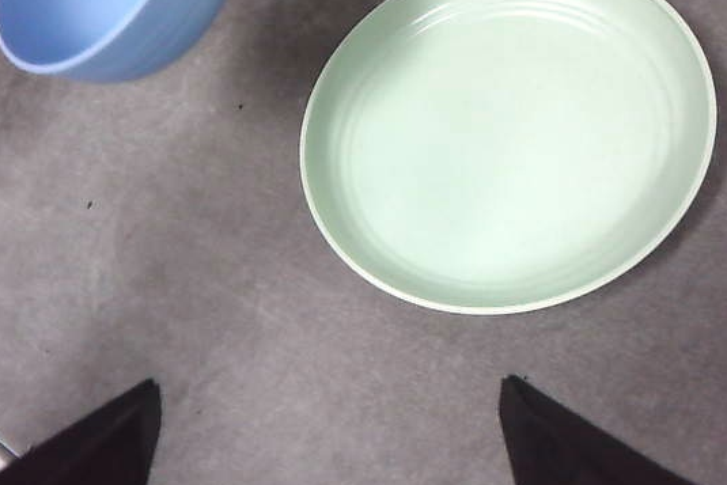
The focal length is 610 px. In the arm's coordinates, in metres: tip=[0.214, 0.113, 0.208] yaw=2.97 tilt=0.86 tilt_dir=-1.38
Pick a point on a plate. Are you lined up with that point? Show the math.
Plate: pixel (510, 131)
Spot straight below the gripper: (480, 468)
Error right in the picture: about 0.032 m
Error up in the picture: about 0.169 m
Picture right, in the arm's axes = (cos(yaw), sin(yaw)) = (cos(2.97), sin(2.97)) = (-0.985, 0.171)
Picture up, in the arm's axes = (-sin(yaw), cos(yaw)) = (-0.171, -0.985)
Move = error right * picture right + error up * picture up = 0.032 * (-0.985, 0.171) + 0.169 * (-0.171, -0.985) = (-0.060, -0.161) m
New position = tip + move = (0.214, 0.113) + (-0.060, -0.161) = (0.154, -0.048) m
Length of the move = sqrt((-0.060)^2 + (-0.161)^2) = 0.172 m
Lined up (within 0.02 m)? 0.172 >= 0.02, so no
